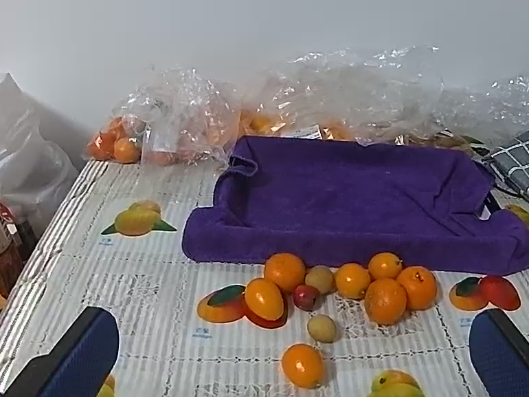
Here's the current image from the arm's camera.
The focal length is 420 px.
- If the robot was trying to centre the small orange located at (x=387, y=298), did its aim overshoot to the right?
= no
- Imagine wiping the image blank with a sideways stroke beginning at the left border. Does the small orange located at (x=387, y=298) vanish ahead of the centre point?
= no
